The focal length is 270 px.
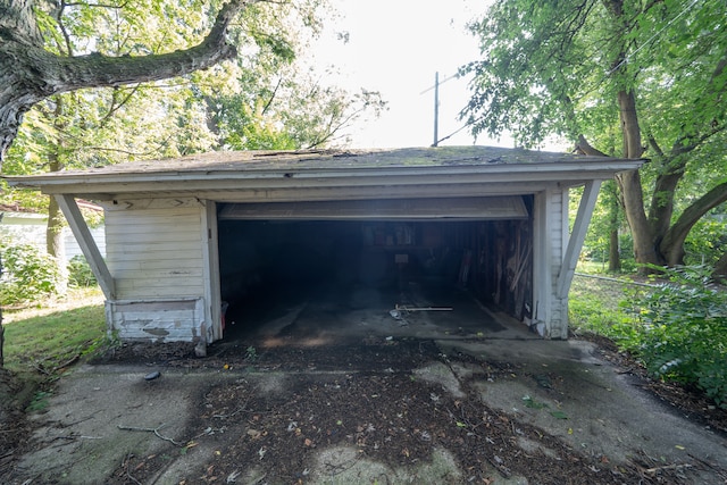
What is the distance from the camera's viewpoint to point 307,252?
9.67 meters

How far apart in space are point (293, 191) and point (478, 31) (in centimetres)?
696

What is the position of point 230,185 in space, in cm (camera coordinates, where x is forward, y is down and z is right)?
(326, -69, -162)

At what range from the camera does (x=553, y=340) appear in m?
3.97

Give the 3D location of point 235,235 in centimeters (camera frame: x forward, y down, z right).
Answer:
(625, -16, -297)

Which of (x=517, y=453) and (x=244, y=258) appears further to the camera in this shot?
(x=244, y=258)

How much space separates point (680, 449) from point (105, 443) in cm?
448

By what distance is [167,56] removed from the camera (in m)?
4.02

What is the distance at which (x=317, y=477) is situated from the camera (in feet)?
5.90

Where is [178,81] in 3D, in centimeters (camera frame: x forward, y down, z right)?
(709, -426, -487)

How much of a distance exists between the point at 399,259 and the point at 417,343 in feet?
19.8

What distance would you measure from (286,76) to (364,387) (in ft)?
43.8

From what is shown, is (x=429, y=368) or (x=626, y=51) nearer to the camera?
(x=429, y=368)

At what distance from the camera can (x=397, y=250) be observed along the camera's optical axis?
32.6 feet

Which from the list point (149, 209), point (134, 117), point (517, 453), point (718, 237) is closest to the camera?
point (517, 453)

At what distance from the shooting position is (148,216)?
3.90 meters

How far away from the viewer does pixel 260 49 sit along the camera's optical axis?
909 centimetres

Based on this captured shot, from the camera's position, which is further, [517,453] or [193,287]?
[193,287]

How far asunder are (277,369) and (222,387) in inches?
23.6

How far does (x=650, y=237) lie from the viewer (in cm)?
864

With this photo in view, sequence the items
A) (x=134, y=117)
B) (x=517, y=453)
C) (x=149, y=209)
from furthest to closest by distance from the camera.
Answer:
(x=134, y=117), (x=149, y=209), (x=517, y=453)

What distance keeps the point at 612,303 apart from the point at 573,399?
4227 millimetres

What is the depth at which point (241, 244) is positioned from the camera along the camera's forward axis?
6531 millimetres
